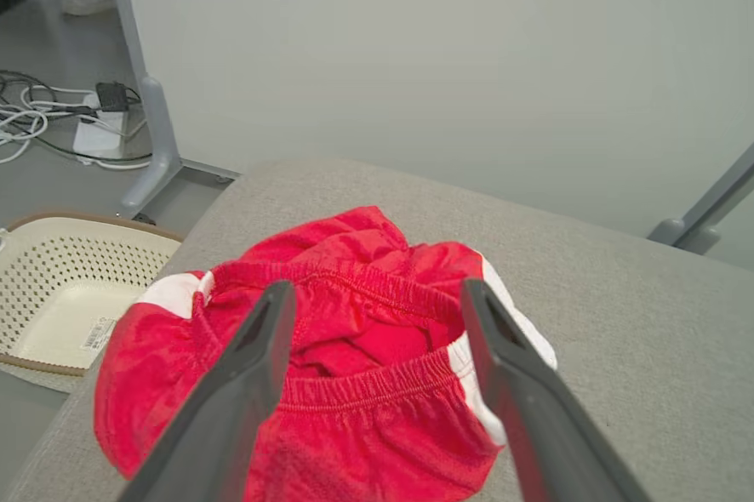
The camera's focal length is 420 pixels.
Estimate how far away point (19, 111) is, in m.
0.99
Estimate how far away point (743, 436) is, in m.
0.29
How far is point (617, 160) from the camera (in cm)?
65.3
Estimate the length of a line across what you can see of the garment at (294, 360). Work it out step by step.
True size ≈ 21.1 cm
Endpoints: (160, 280), (486, 474)
Size in the image = √((486 − 160)² + (474 − 280)²) = 379 px
